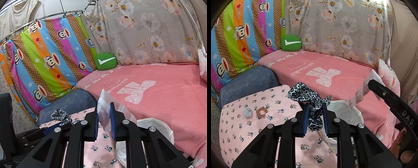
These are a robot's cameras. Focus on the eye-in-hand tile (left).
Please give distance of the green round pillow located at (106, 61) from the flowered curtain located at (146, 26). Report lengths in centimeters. 79.4
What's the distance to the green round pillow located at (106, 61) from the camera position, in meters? 1.294
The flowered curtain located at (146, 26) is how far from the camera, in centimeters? 63.9
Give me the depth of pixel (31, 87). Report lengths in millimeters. 810
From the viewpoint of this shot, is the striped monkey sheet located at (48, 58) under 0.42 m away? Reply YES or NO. NO.
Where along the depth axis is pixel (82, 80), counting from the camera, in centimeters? 121.6
